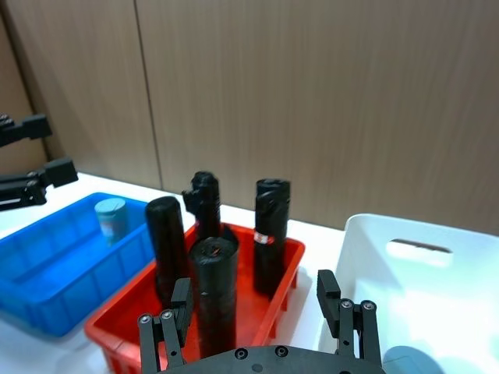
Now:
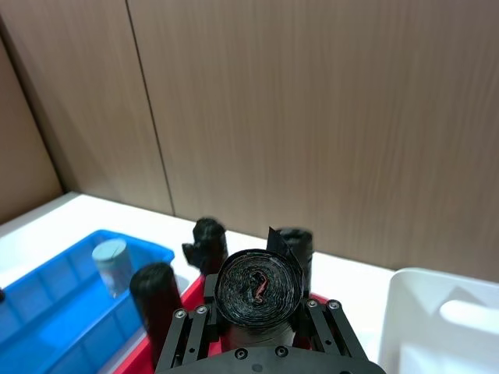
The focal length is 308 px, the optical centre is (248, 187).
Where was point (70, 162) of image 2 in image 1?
[61, 138]
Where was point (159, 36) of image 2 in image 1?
[161, 22]
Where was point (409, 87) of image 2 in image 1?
[368, 75]
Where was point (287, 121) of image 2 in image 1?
[270, 101]
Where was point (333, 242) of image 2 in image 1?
[305, 210]
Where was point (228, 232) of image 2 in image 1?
hidden
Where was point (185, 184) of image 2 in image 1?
[175, 159]
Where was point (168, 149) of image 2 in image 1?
[162, 126]
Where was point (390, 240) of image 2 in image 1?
[352, 206]
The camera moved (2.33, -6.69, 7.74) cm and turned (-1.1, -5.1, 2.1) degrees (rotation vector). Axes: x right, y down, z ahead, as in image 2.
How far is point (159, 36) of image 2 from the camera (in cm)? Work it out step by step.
Same point in image 1: (161, 22)
Lens distortion: small
With the camera's turn undone = (161, 22) rotated by (1.1, 5.1, -2.1) degrees = (183, 21)
Disparity in x = 183 - 159 = 24 px
Pixels from centre = 183 - 248 = -65 px
Depth = (focal length × move right - pixels from centre × move ahead) / disparity = (308 × 2.33 - (-65) × 7.74) / 24 = (717.64 - (-503.1)) / 24 = 1220.74 / 24 = 50.9 cm
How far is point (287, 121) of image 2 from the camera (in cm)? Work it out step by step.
Same point in image 1: (270, 101)
Lens distortion: small
With the camera's turn undone = (270, 101) rotated by (1.1, 5.1, -2.1) degrees = (295, 92)
Disparity in y = 92 - 121 = -29 px
Pixels from centre = 92 - 187 = -95 px
Depth = (focal length × move down - pixels from centre × move ahead) / disparity = (308 × (-6.69) - (-95) × 7.74) / (-29) = (-2060.52 - (-735.3)) / (-29) = -1325.22 / (-29) = 45.7 cm
